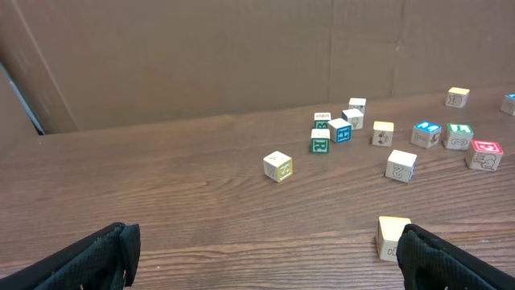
If the gripper were to line up with the red-faced cube at column 485, row 152, would it shift left or right?
Answer: Right
Is the bee cube at column 278, row 162 on the gripper's line, within 0.05 meters? Write 1 for yes and 0 for no.
Answer: 0
